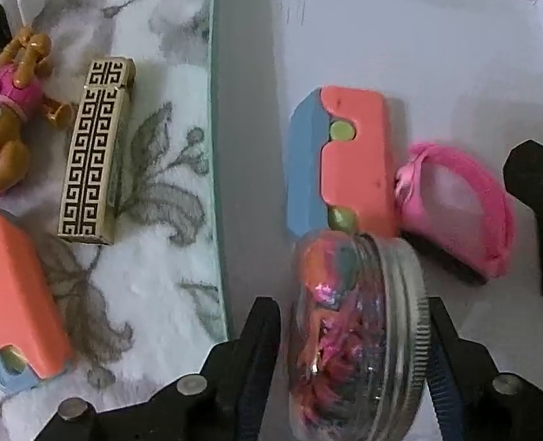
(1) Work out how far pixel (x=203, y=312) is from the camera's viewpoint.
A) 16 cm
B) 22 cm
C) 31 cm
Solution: A) 16 cm
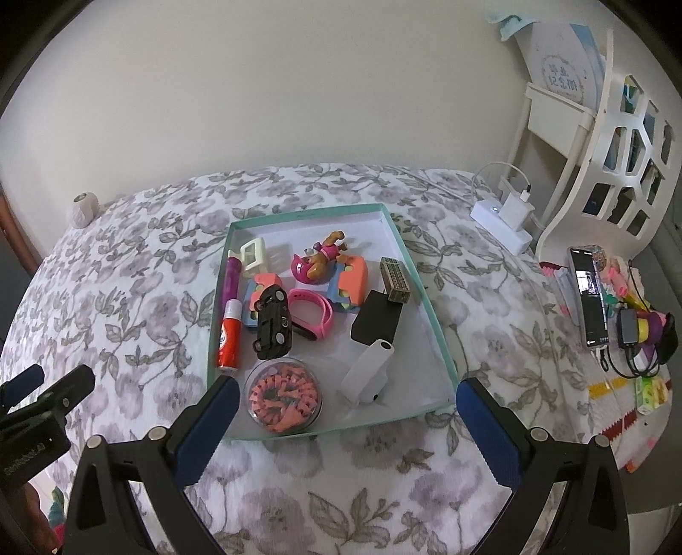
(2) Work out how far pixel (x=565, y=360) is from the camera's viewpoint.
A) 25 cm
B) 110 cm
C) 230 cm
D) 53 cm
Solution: A) 25 cm
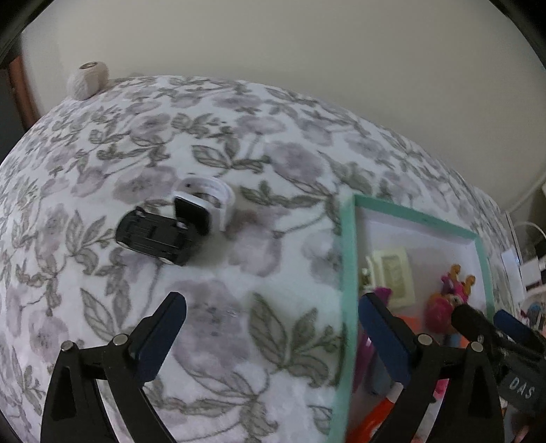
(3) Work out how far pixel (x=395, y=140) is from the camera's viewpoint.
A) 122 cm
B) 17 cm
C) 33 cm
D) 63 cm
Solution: C) 33 cm
